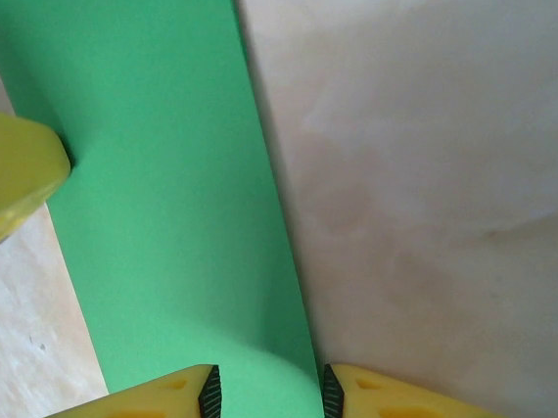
In the gripper's forward direction, the gap from the tips to the green paper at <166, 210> measures twenty-nine millimetres.
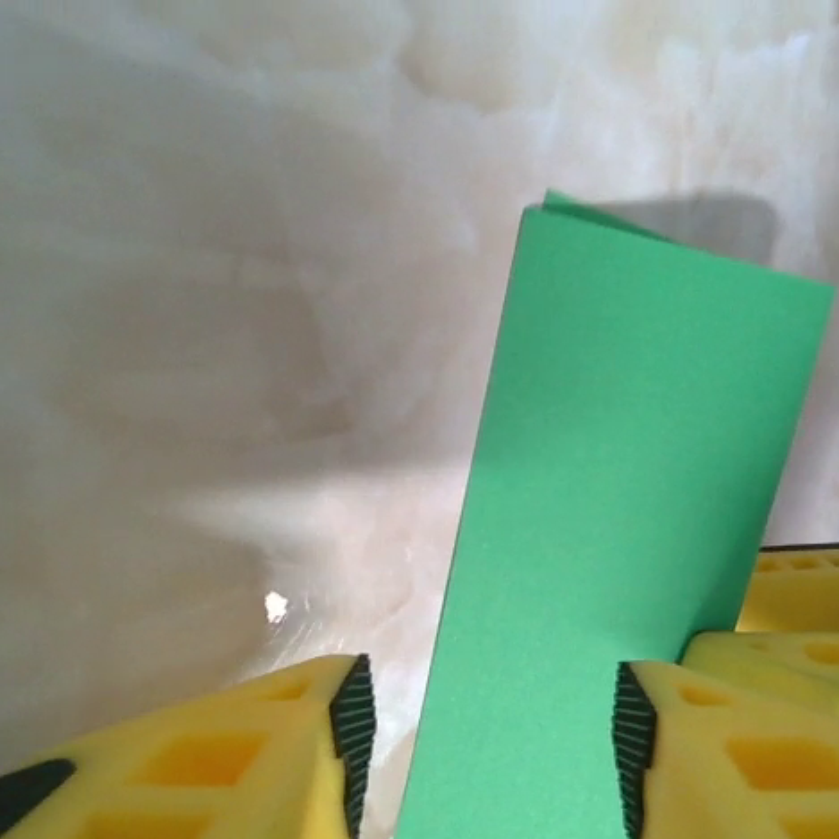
In the gripper's forward direction, the gap from the tips to the green paper at <653, 358> measures fifty-two millimetres.
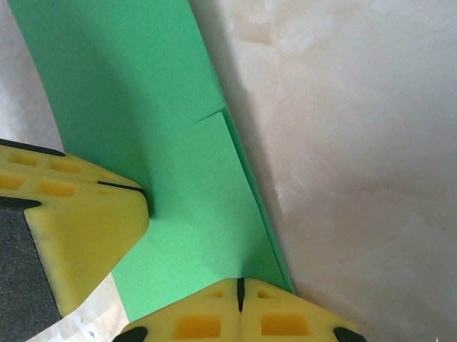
In the gripper's forward direction, the gap from the tips to the green paper at <130, 84> measures thirty-five millimetres.
